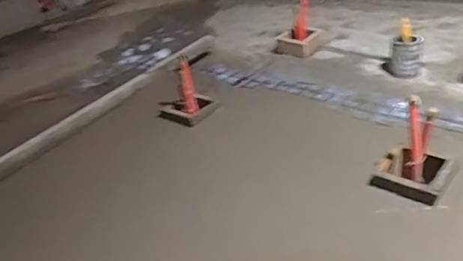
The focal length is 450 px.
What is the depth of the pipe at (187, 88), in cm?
136.5
